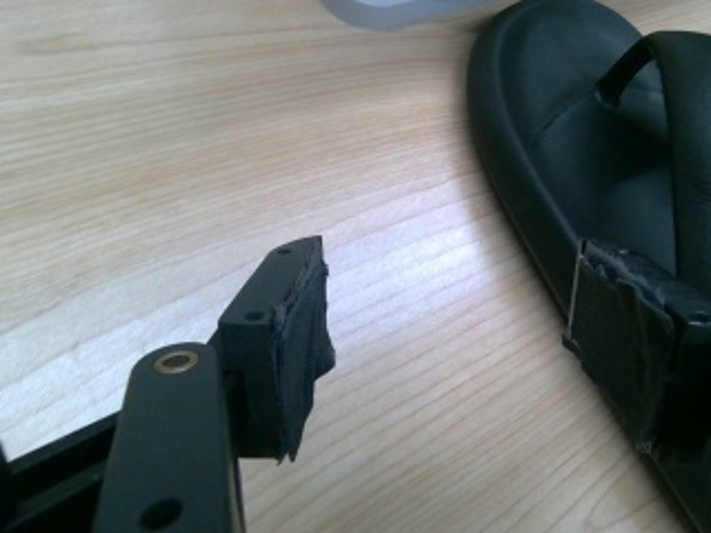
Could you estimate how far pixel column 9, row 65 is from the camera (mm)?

It's roughly 170mm from the lens.

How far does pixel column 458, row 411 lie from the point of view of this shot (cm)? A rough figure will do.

15cm, roughly.

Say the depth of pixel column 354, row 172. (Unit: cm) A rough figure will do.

18cm.

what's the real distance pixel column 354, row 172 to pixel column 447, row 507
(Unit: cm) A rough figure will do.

12cm or so.

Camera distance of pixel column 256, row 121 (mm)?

Around 180mm.

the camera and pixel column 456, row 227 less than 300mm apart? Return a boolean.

True

